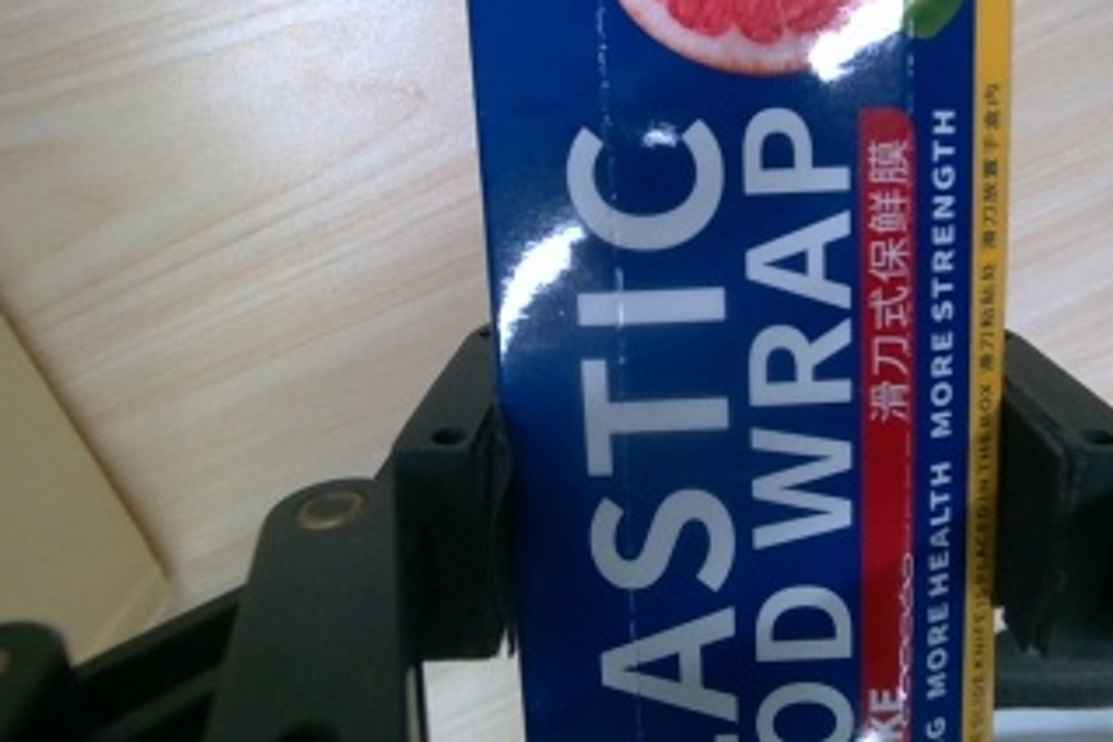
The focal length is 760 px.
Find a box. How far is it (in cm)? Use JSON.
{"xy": [740, 54], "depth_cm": 7.4}
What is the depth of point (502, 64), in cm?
7.4
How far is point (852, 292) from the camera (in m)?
0.08
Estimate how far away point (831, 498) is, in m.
0.08
